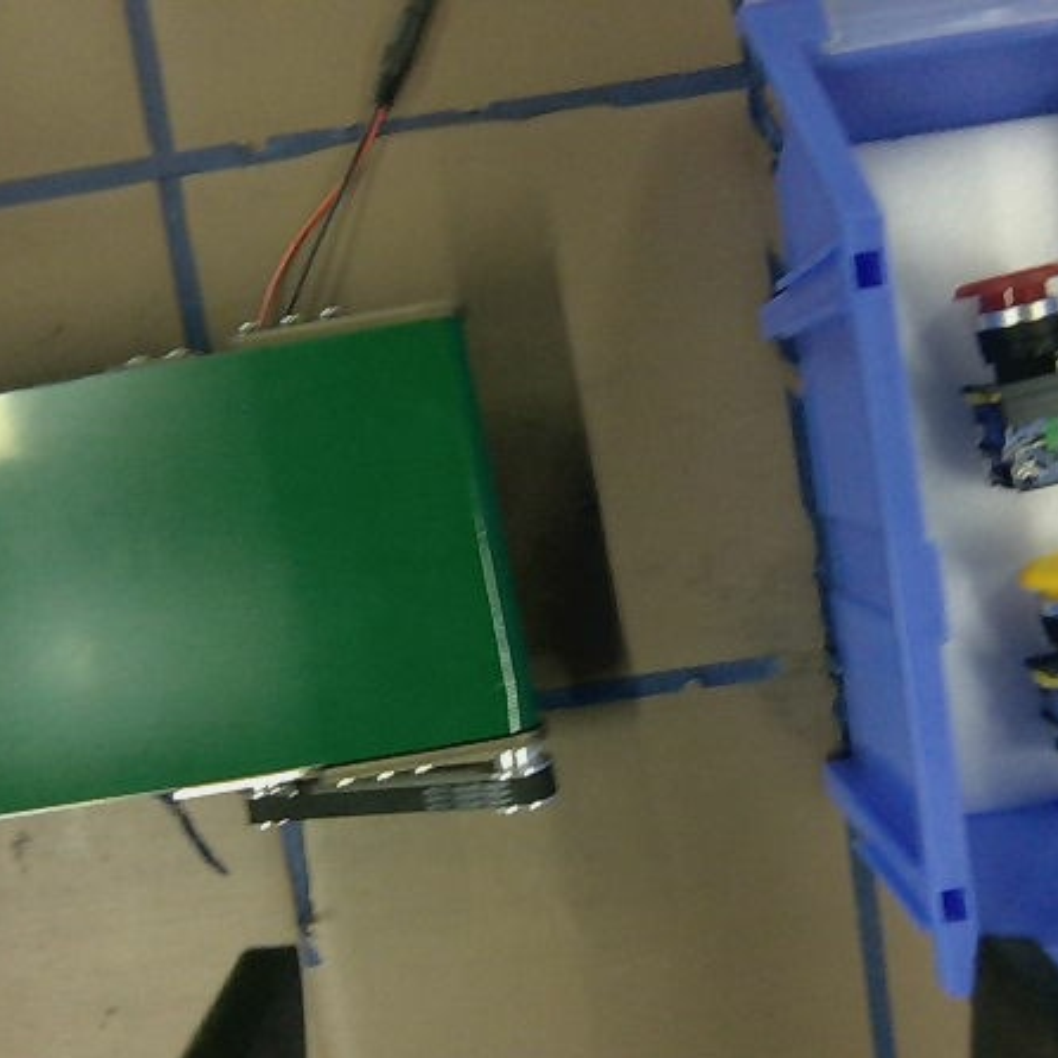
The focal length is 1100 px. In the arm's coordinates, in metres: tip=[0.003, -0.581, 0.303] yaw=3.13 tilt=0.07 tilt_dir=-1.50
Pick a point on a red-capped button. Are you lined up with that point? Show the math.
Red-capped button: at (1023, 285)
Spot straight below the gripper: (586, 676)
Offset right in the image ≈ 0.153 m
Offset up in the image ≈ 0.144 m
Image right, in the arm's axes = (cos(yaw), sin(yaw)) = (cos(3.13), sin(3.13)) = (-1.000, 0.012)
Image up, in the arm's axes = (-sin(yaw), cos(yaw)) = (-0.012, -1.000)
Move = offset right * image right + offset up * image up = 0.153 * (-1.000, 0.012) + 0.144 * (-0.012, -1.000) = (-0.155, -0.142) m
Target = tip + move = (0.003, -0.581) + (-0.155, -0.142) = (-0.152, -0.723) m
Distance to move = sqrt((-0.155)^2 + (-0.142)^2) = 0.210 m
Lined up (within 0.02 m)? 0.210 >= 0.02, so no
